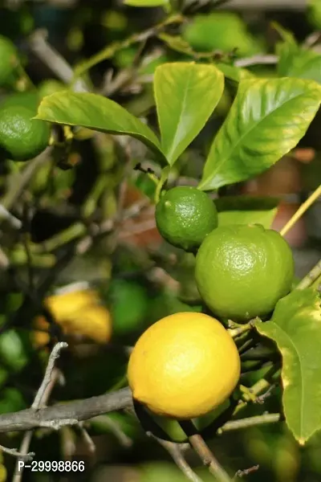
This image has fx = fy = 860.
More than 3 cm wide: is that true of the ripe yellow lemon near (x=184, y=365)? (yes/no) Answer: yes
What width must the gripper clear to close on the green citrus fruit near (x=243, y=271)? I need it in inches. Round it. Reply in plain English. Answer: The width of the green citrus fruit near (x=243, y=271) is 2 in.
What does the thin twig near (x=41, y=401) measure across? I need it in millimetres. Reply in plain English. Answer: For the thin twig near (x=41, y=401), the width is 7 mm.
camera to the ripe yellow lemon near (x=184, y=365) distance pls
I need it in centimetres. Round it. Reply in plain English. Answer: The range from the camera to the ripe yellow lemon near (x=184, y=365) is 48 cm.
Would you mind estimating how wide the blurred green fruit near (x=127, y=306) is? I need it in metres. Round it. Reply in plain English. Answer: The width across the blurred green fruit near (x=127, y=306) works out to 0.04 m.
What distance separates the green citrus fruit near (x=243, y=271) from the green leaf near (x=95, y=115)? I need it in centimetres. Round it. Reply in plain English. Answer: The Euclidean distance from the green citrus fruit near (x=243, y=271) to the green leaf near (x=95, y=115) measures 12 cm.
